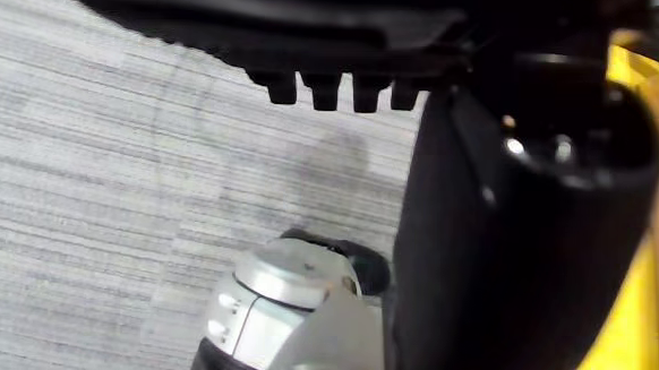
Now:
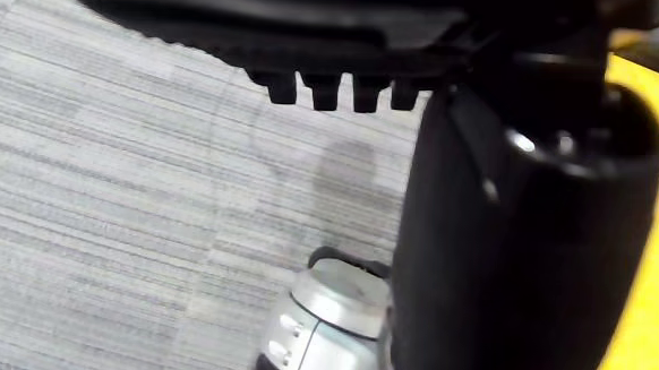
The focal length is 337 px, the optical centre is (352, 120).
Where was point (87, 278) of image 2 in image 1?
[46, 275]
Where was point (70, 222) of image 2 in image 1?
[24, 218]
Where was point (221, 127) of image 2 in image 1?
[179, 115]
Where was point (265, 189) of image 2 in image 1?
[229, 176]
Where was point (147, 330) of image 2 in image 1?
[112, 323]
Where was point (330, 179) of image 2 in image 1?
[295, 163]
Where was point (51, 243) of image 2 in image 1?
[5, 241]
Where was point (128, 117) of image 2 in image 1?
[79, 108]
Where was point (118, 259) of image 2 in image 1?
[77, 254]
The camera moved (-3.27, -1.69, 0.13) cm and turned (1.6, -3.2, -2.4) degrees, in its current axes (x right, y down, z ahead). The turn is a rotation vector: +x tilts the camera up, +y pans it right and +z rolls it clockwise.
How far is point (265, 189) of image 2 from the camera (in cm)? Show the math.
Same point in image 1: (229, 176)
Lens distortion: small
Without the rotation = (229, 176) rotated by (-1.6, 3.2, 2.4) degrees = (247, 180)
Shift in x = 247 − 265 = -18 px
Pixels from centre = 247 − 352 = -105 px
Depth = (focal length × move right − pixels from centre × move ahead) / shift = (337 × (-3.27) − (-105) × 0.13) / (-18) = (-1101.99 − (-13.65)) / (-18) = -1088.34 / (-18) = 60.5 cm
